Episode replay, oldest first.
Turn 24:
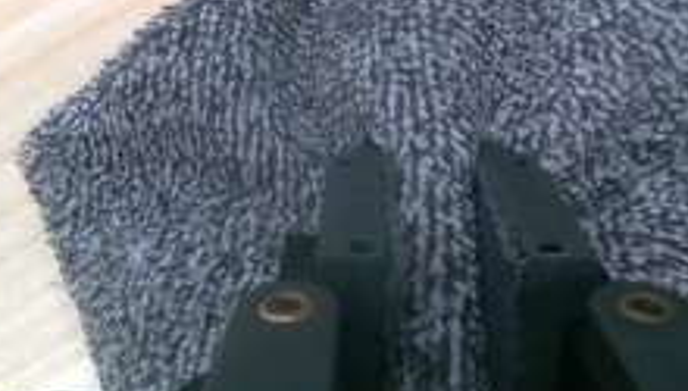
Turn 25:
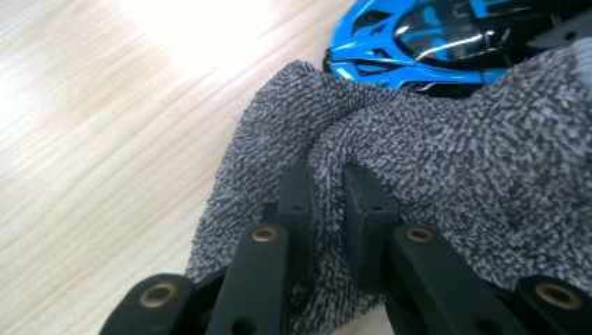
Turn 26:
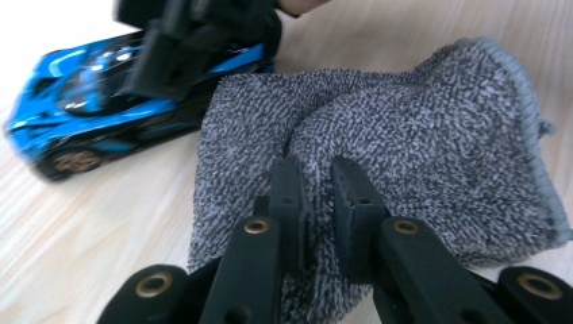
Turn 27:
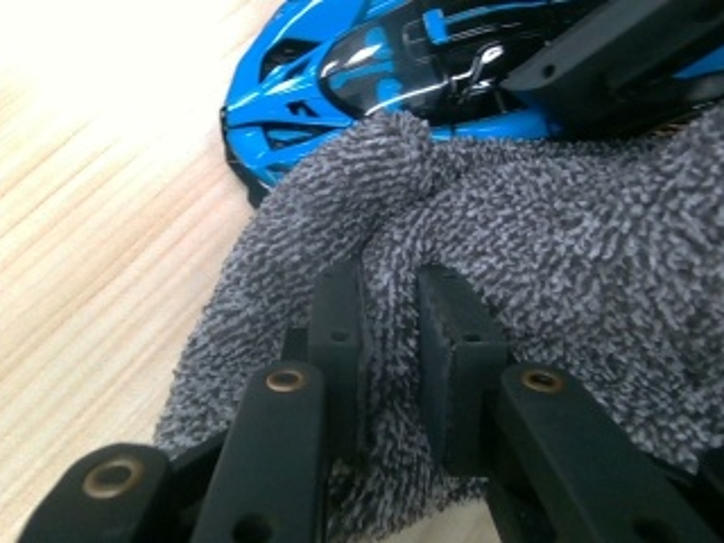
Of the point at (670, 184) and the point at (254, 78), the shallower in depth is the point at (670, 184).
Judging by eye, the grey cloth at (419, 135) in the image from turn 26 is 90 millimetres from the camera.
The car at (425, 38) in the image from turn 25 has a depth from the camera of 133 millimetres.
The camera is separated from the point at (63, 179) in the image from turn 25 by 154 millimetres.
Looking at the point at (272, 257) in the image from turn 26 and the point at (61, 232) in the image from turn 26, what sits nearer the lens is the point at (272, 257) in the image from turn 26.
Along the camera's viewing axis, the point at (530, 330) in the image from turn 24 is 71 millimetres out.
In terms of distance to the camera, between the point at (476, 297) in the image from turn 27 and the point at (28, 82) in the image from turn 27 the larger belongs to the point at (28, 82) in the image from turn 27.
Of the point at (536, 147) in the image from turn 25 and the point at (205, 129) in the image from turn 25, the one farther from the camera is the point at (205, 129) in the image from turn 25.
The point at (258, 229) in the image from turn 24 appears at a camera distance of 94 millimetres.
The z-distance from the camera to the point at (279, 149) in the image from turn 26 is 95 millimetres.
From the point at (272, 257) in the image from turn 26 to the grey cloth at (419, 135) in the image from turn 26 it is 61 millimetres.
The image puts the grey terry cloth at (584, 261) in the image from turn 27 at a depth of 79 millimetres.
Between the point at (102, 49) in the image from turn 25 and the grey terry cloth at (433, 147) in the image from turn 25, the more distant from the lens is the point at (102, 49) in the image from turn 25.
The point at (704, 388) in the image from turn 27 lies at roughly 75 millimetres from the camera.
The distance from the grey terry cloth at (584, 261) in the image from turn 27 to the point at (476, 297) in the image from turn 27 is 18 millimetres.
